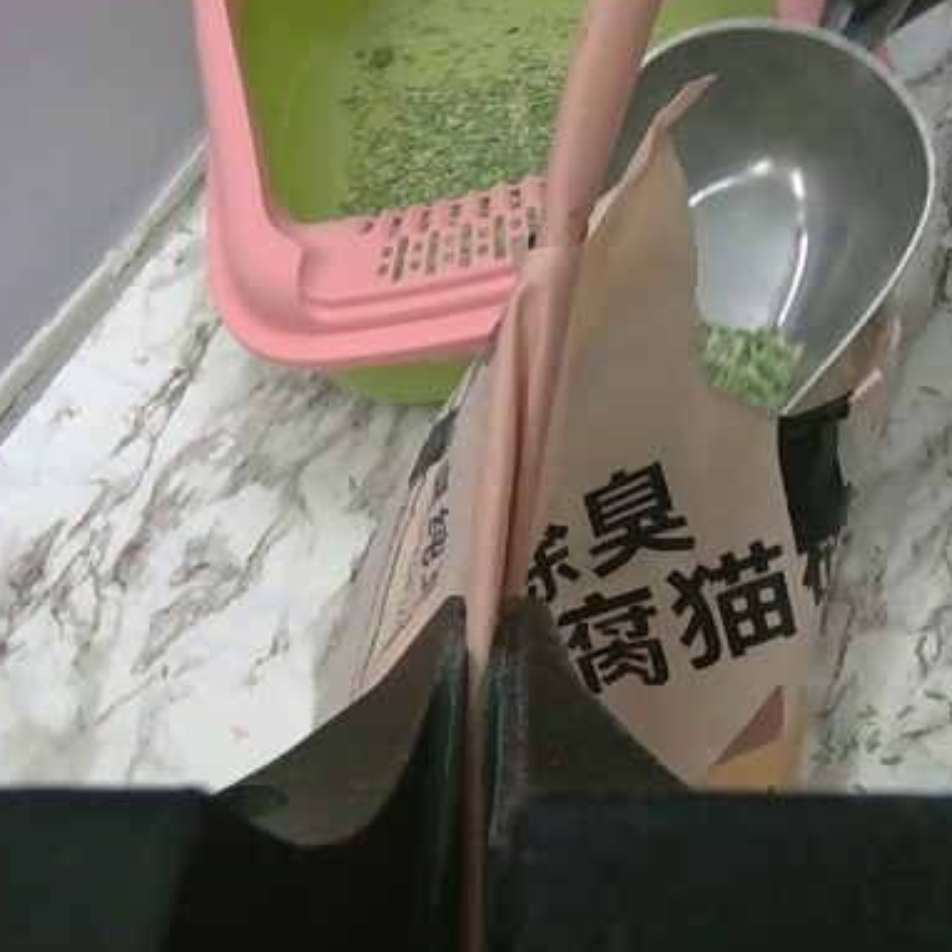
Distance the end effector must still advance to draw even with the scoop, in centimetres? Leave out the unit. 14.4
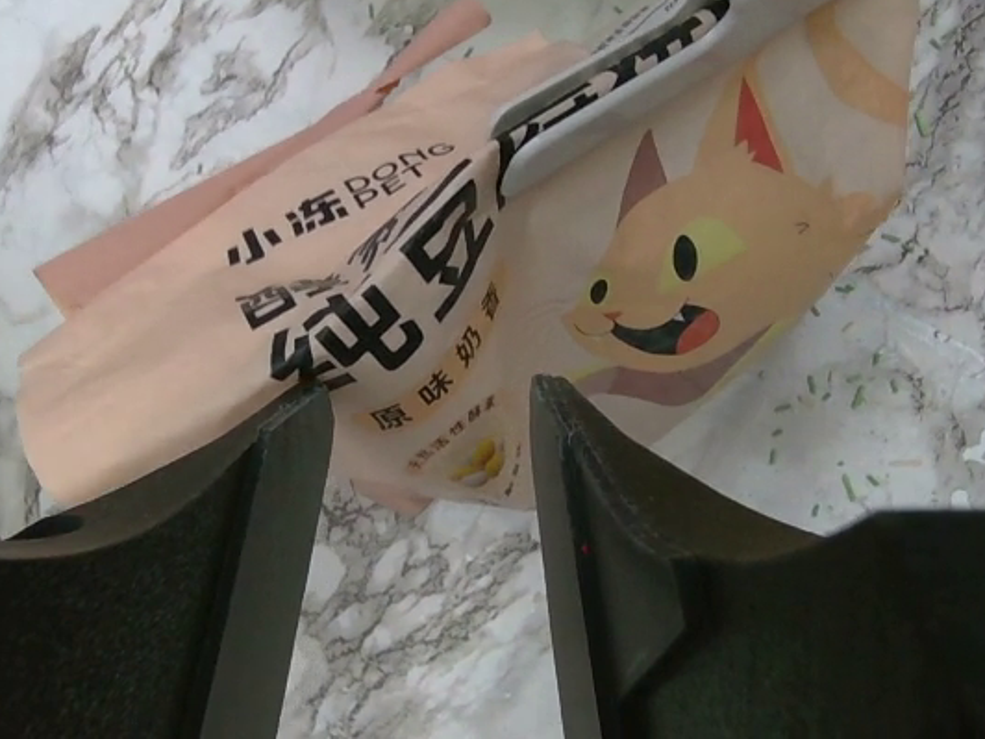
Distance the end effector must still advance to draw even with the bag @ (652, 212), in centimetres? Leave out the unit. 5.6
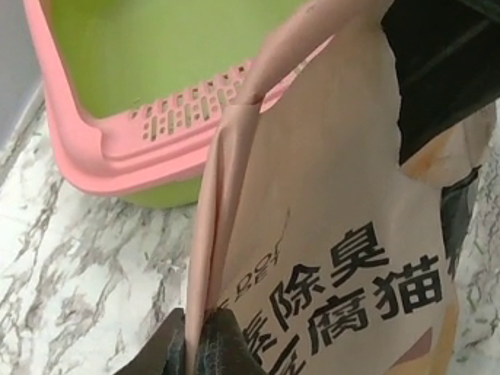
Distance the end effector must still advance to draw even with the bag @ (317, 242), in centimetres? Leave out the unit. 3.6
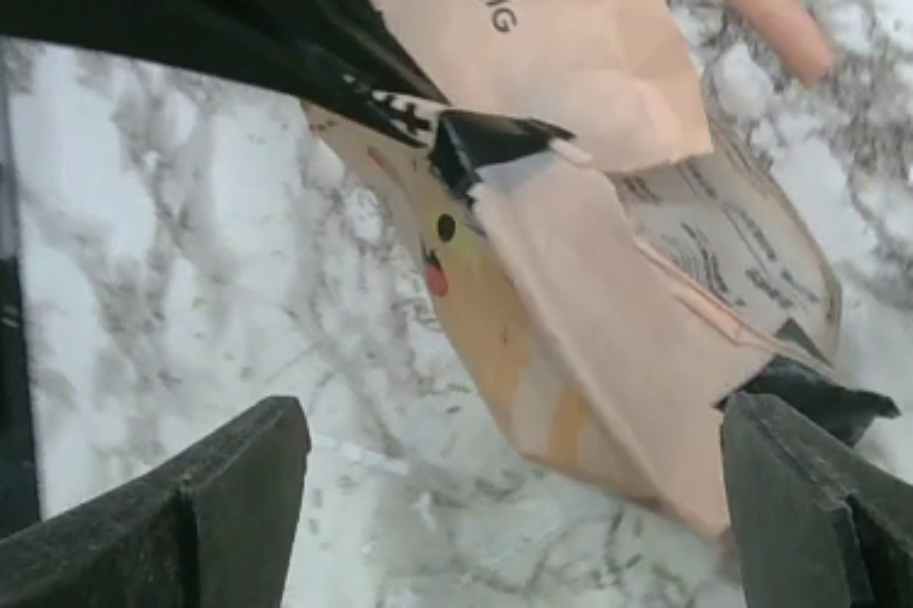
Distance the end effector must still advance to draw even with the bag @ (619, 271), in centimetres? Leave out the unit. 5.0
